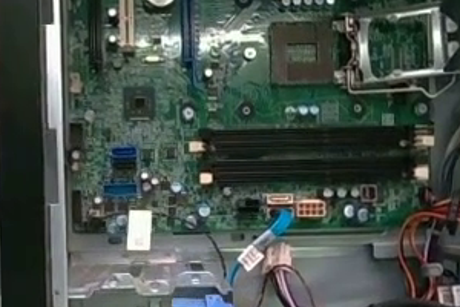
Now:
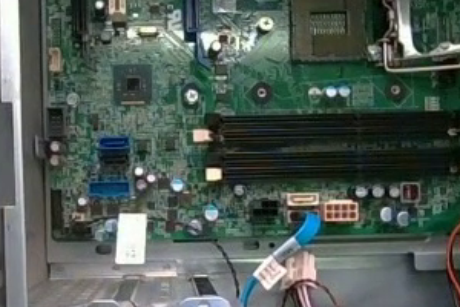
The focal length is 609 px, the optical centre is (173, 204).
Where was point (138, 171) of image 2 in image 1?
[144, 175]
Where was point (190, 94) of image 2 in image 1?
[187, 111]
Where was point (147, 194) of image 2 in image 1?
[152, 194]
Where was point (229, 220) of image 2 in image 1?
[219, 216]
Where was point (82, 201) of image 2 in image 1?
[97, 200]
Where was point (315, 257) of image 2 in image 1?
[290, 246]
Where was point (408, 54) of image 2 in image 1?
[367, 79]
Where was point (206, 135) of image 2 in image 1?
[200, 146]
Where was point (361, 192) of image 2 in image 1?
[328, 193]
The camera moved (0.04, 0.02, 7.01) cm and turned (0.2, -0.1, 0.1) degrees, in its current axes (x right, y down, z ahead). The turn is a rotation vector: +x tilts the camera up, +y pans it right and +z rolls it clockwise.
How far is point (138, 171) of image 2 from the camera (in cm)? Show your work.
In image 1: (144, 175)
Lens distortion: small
Without the rotation = (144, 175) rotated by (-0.2, 0.1, -0.1) degrees = (145, 177)
Parallax in x = 145 - 138 = 7 px, too small to triangulate
Estimated depth: about 32.6 cm
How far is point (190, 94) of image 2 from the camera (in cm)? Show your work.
In image 1: (187, 111)
Lens distortion: small
Without the rotation = (187, 111) rotated by (-0.2, 0.1, -0.1) degrees = (188, 113)
Parallax in y = 113 - 94 = 19 px
Pixels from centre = 113 - 204 = -91 px
Depth = (focal length * move down - pixels from centre * move ahead) / parallax = (609 * 0.02 - (-91) * 7.01) / 19 = (12.18 - (-637.91)) / 19 = 650.09 / 19 = 34.2 cm
